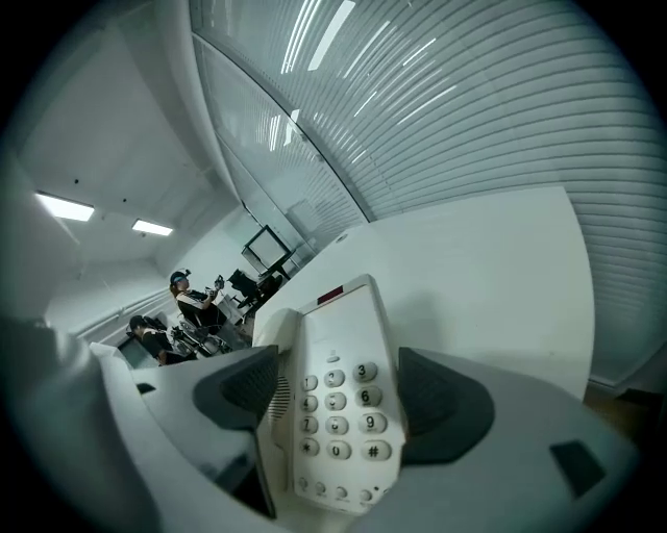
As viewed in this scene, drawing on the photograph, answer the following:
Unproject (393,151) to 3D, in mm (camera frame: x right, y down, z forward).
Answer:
(161, -324, 366)

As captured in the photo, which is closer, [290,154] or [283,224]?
[290,154]

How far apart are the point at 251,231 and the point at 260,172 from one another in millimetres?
3426

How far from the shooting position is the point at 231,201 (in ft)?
12.75

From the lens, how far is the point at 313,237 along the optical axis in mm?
1438

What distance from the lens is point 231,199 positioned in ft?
12.73

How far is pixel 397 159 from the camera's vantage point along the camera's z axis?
37.7 centimetres

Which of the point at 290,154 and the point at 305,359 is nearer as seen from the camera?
the point at 305,359

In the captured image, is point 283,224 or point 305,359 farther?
point 283,224

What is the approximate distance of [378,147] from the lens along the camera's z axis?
0.39 m

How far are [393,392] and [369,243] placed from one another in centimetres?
43.3

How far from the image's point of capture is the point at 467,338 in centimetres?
12.0

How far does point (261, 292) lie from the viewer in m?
2.69

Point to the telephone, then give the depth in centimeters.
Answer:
(343, 407), 9.6 centimeters

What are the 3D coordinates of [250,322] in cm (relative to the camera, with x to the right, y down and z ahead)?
(-201.3, 130.0, 336.3)

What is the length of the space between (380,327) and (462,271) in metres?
0.15

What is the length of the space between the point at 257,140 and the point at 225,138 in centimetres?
86.8

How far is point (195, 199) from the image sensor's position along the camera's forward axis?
330.9cm
